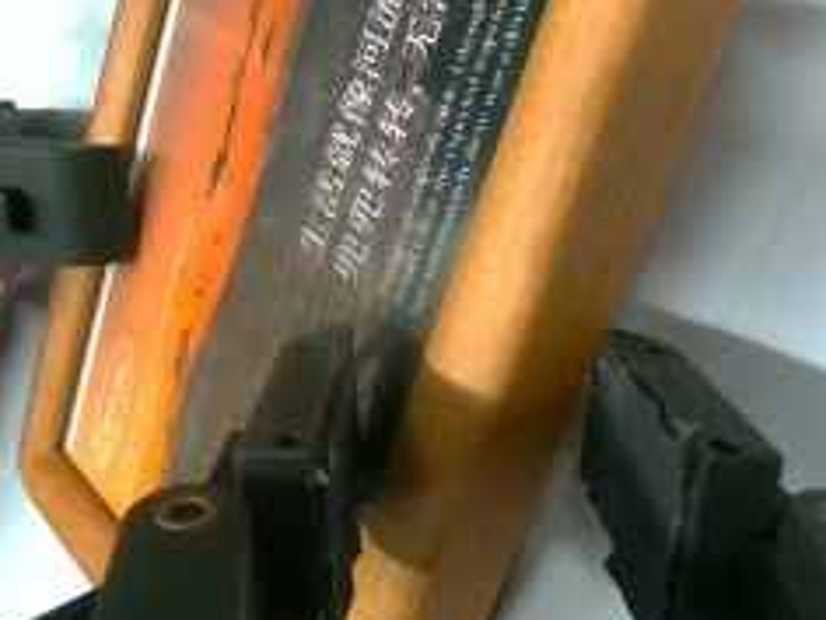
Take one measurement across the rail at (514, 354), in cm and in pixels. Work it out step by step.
Actual span ≈ 1.9 cm
Edges: (436, 325), (583, 381)
Span in the image = √((583 - 436)² + (381 - 325)²) = 157 px
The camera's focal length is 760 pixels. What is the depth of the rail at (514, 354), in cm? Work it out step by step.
Distance from the camera = focal length · actual span / span in the image = 760 · 1.9 / 157 = 9.2 cm
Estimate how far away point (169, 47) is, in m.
0.156
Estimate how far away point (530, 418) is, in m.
0.087
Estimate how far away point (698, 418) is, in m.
0.074
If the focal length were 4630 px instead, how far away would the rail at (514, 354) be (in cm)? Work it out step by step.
Distance from the camera = focal length · actual span / span in the image = 4630 · 1.9 / 157 = 56.0 cm
